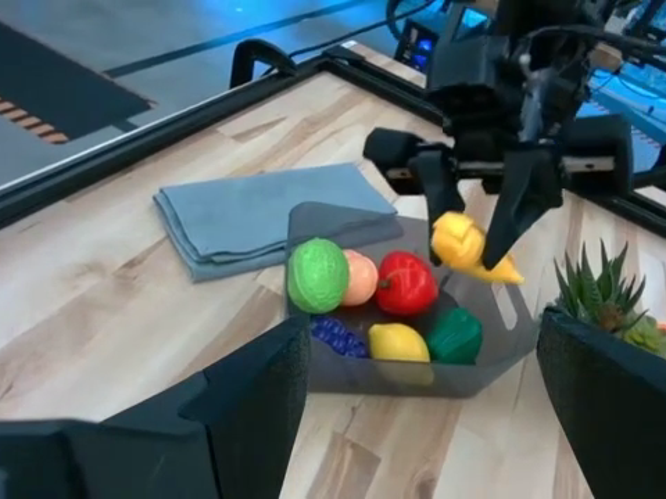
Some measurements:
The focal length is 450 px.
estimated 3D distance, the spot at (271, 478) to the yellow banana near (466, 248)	0.220 m
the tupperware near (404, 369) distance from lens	0.326 m
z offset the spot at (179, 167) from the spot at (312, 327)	0.180 m
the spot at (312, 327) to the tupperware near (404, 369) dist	0.074 m
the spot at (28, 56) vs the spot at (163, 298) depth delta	1.851 m
